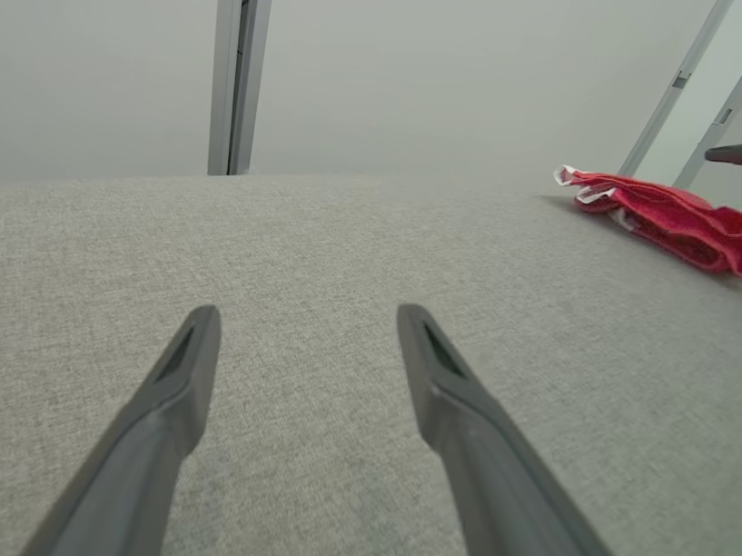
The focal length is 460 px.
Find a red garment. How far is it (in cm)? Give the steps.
Position in the image: (725, 240)
Endpoints: (667, 250), (686, 191)
Size in pixels = √((686 - 667)² + (250 - 191)²) = 62 px
Physical size ≈ 4.7 cm
Distance = focal length × physical size / size in pixels = 460 × 4.7 / 62 = 34.9 cm
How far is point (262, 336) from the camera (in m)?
0.18
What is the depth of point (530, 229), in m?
0.34
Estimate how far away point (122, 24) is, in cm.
48.2
